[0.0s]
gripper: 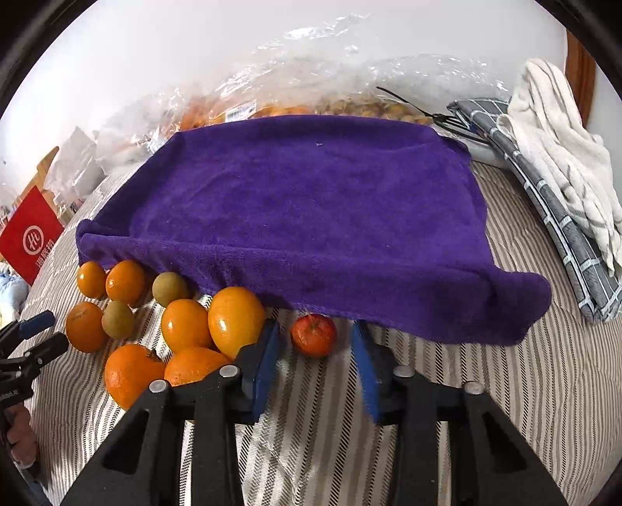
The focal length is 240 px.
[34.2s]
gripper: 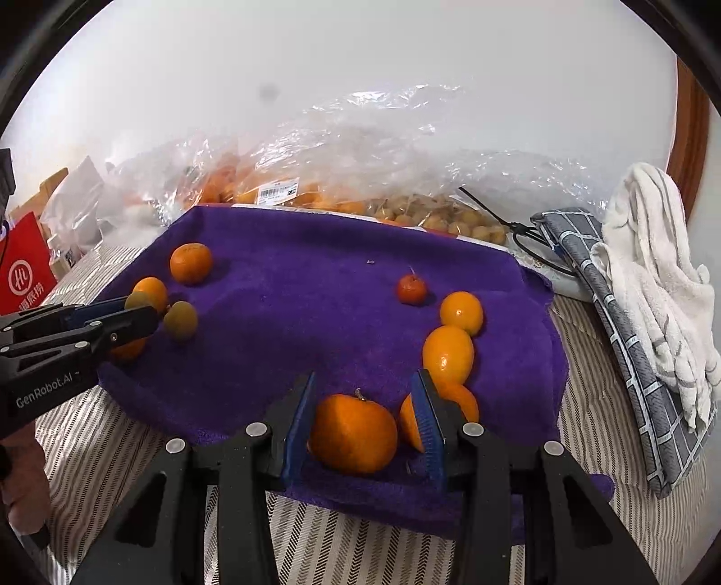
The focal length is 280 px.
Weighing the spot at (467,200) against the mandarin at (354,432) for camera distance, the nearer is the mandarin at (354,432).
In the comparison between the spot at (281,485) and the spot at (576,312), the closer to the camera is the spot at (281,485).
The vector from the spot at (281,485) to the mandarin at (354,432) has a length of 1.8 in.
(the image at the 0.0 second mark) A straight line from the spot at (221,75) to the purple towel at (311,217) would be 14.9 in long.
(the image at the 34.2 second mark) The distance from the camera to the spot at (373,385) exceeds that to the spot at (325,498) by 2.7 in.
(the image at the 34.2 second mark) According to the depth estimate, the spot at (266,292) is 8.4 in from the camera.
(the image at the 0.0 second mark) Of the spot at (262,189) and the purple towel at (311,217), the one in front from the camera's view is the purple towel at (311,217).
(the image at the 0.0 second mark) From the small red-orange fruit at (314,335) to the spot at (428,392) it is 2.4 in.
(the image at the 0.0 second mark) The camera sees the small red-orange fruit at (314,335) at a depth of 4.4 in.
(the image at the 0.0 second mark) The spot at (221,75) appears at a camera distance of 12.3 in.
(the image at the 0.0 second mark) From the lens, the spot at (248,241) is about 6.6 in away.
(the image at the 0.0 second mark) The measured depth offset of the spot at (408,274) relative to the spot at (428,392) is 1.6 in.
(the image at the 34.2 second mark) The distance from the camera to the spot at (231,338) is 7.0 in.
